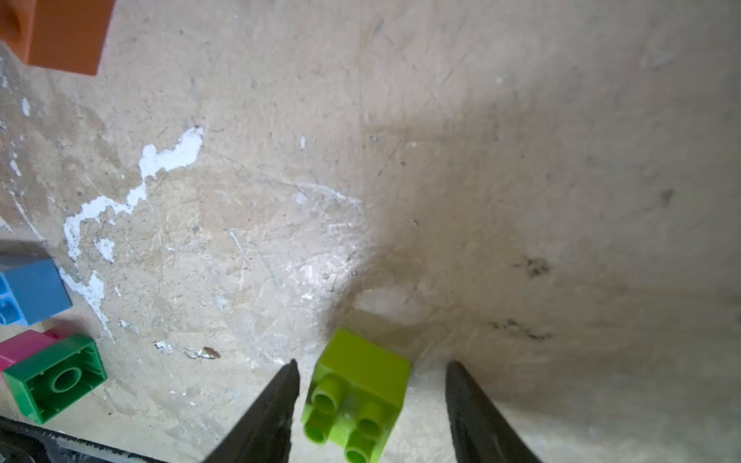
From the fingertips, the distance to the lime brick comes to 0.009 metres.
